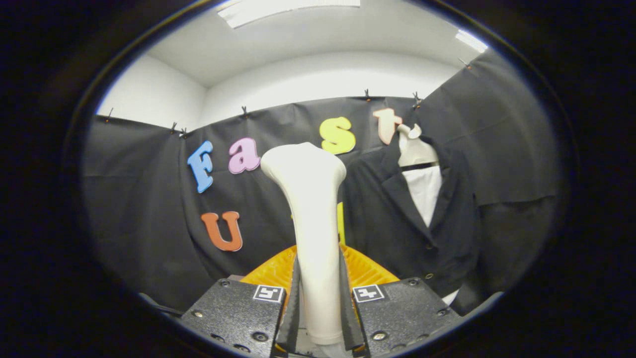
(1) what is distance between the white garment steamer at pixel column 312, row 218 and the pale mannequin torso at pixel column 416, row 149
Solution: roughly 0.387 metres
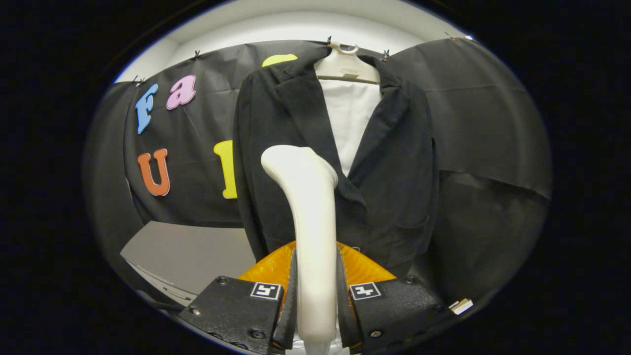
(2) what is distance between the black jacket at pixel column 395, row 172 and the point at column 189, row 203
Solution: roughly 0.929 metres
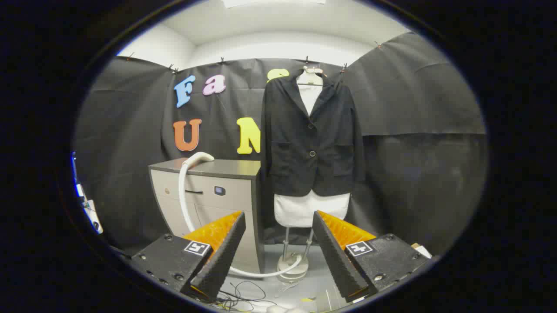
(3) what is distance between the dark jacket at pixel column 311, row 139 and the grey cabinet at pixel column 213, row 191
Solution: roughly 0.431 metres
